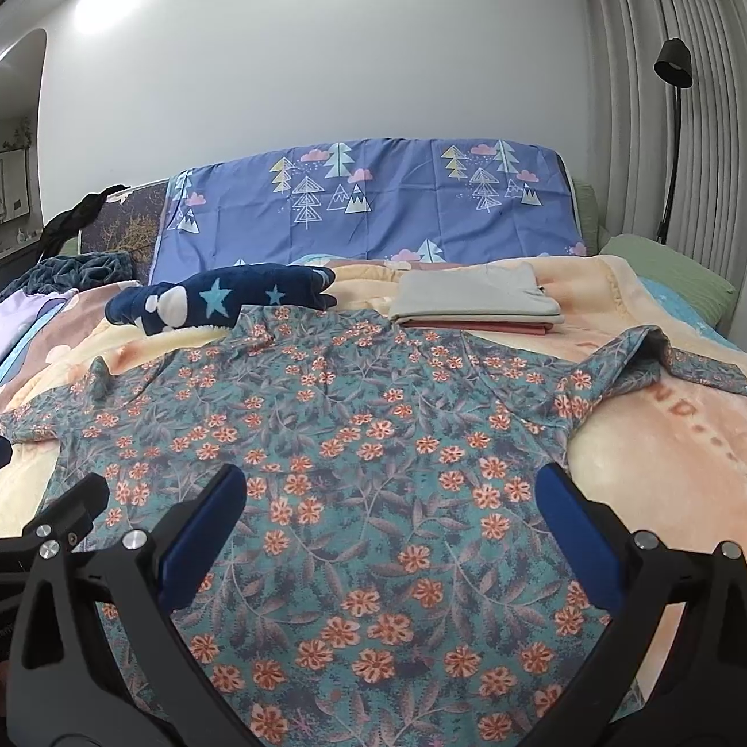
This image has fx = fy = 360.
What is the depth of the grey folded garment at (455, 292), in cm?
50.4
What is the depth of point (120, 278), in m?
0.980
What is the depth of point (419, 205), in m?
1.063
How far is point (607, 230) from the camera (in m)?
1.136
